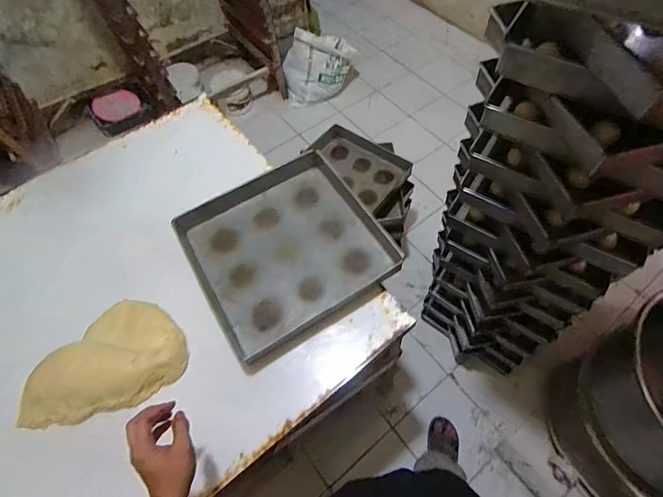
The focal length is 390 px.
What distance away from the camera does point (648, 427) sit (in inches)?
43.21

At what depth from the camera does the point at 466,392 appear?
4.907 feet

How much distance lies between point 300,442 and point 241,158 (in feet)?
2.976

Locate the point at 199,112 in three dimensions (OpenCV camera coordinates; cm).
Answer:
(-40.2, -41.9, 120.7)

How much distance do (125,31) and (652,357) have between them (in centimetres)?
230.3

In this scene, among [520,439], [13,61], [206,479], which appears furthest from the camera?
[13,61]

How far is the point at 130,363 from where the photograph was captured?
0.831 metres

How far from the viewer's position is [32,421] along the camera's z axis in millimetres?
809

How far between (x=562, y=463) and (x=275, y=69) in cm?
232.0

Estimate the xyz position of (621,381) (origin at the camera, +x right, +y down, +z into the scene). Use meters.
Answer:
(0.896, 0.410, 1.150)

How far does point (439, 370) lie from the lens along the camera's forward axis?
152.8 centimetres

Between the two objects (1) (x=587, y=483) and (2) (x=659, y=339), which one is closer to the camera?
(2) (x=659, y=339)

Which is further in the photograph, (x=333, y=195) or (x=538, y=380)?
(x=538, y=380)

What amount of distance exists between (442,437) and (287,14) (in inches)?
86.19

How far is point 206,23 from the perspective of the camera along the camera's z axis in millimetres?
2428

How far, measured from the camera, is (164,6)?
2.261 meters

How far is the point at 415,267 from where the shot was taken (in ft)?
5.847

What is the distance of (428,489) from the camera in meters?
0.567

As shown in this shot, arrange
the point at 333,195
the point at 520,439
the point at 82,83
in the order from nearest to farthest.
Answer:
1. the point at 333,195
2. the point at 520,439
3. the point at 82,83

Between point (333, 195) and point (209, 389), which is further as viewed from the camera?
point (333, 195)

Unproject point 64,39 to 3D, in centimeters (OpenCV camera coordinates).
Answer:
(-137.0, -108.4, 207.1)

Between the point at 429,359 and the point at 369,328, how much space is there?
79.3 centimetres

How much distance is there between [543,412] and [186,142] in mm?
1529
